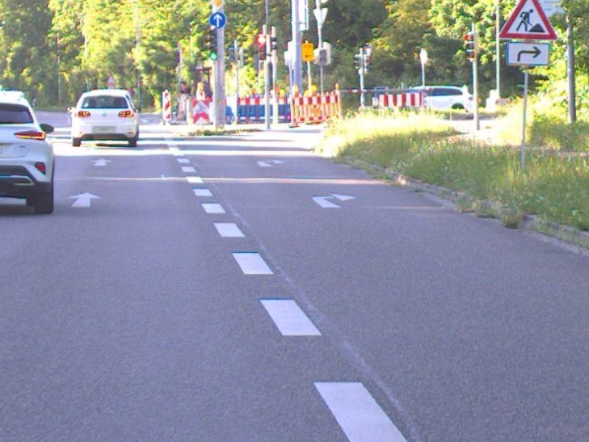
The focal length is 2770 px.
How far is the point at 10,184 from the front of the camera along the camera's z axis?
33.5 metres

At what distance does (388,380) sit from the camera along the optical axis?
49.1 ft

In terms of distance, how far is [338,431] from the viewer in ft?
41.6

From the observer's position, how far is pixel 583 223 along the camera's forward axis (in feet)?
99.6
